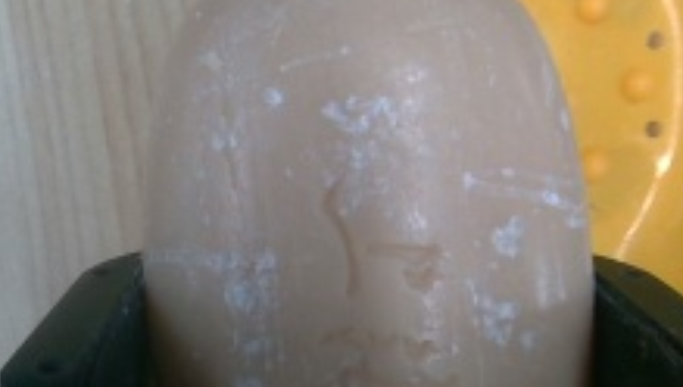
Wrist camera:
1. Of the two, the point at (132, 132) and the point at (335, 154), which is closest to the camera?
point at (335, 154)
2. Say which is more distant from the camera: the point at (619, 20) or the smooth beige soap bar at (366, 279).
point at (619, 20)
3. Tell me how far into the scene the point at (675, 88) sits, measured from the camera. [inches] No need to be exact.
6
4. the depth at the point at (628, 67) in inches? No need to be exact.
6
